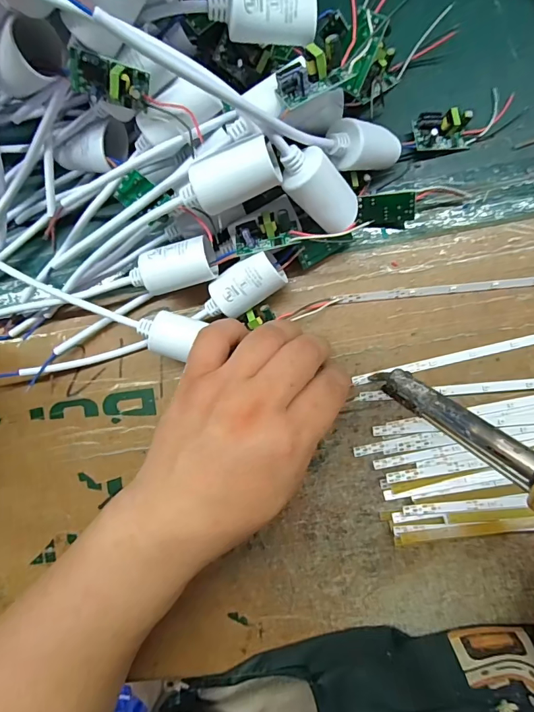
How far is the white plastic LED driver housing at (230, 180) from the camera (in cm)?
21.1
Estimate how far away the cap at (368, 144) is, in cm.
24.6
